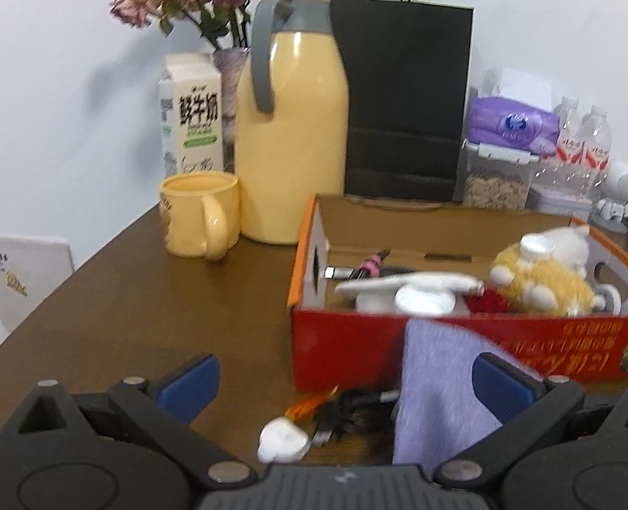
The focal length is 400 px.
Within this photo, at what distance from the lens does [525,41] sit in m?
0.55

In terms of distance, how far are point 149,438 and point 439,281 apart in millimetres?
235

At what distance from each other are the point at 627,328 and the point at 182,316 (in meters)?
0.37

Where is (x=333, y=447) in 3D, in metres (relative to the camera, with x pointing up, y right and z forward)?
(-0.115, 0.010, 0.219)

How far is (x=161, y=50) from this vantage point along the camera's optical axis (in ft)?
2.08

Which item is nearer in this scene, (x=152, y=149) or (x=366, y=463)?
(x=366, y=463)

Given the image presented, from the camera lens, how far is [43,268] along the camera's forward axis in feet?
2.82

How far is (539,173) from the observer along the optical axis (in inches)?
23.57

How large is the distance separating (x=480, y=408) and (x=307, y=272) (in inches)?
6.03

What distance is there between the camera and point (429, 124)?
0.53 meters

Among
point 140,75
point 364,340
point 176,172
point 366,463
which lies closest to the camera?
point 366,463

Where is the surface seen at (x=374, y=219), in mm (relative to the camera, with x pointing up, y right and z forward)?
(39, 67, 438)

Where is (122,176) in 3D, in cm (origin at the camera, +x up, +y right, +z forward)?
(16.2, -39.8, 74.2)

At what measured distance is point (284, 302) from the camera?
1.206 feet

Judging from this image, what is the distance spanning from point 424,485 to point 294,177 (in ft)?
1.36

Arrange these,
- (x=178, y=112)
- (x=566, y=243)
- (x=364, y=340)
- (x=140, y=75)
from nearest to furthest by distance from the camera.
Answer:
(x=364, y=340)
(x=566, y=243)
(x=178, y=112)
(x=140, y=75)

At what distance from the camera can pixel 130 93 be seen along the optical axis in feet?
2.20

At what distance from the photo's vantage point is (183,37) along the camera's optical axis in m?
0.62

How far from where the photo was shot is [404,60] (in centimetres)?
50.4

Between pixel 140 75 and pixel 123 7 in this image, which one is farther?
pixel 140 75

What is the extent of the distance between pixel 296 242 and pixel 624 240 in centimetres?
58.8

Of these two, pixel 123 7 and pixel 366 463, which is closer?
pixel 366 463

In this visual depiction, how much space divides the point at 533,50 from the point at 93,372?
76.4cm
